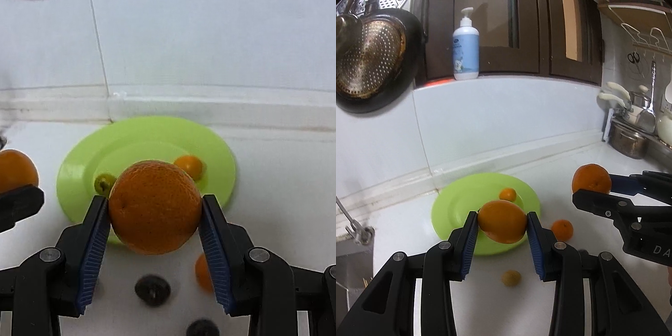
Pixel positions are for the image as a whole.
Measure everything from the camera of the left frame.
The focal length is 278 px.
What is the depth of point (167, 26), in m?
0.363
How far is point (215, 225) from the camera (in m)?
0.089
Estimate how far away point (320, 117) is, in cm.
37.3
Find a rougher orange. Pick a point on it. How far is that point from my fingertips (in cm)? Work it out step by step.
Where the fingertips would meet: pixel (156, 204), depth ≈ 12.9 cm
Rougher orange: pixel (154, 212), depth ≈ 9.9 cm
Ahead = object depth - fingertip depth = 9.9 - 12.9 = -3.0 cm
Right of the fingertips ≈ -0.1 cm
Down from the fingertips ≈ -0.5 cm
Distance = √(ahead² + right² + down²) = √((-3.0)² + (-0.1)² + (-0.5)²) = 3.0 cm
